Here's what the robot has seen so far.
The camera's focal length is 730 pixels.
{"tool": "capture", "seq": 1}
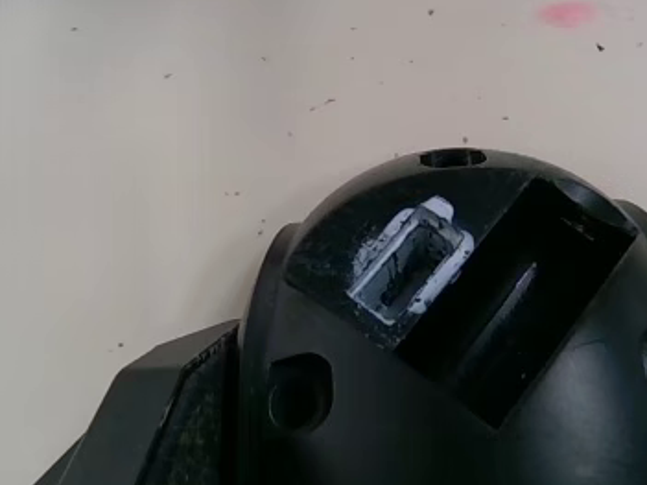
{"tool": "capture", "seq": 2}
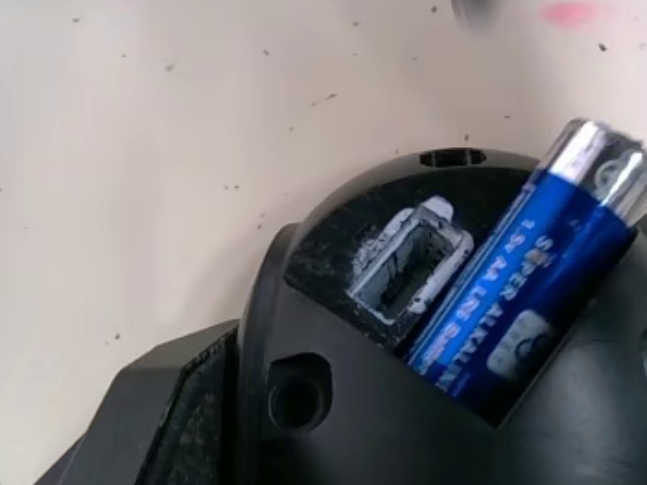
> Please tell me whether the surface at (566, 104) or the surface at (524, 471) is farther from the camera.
surface at (566, 104)
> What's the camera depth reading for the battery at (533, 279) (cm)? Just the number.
7.7
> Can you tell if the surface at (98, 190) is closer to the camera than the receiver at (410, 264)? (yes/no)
No
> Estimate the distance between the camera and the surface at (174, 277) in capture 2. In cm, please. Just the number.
11.0
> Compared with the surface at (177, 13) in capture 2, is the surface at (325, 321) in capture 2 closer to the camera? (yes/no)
Yes
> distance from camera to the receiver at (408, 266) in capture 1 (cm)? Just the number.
8.3
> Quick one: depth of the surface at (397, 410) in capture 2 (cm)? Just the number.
7.5
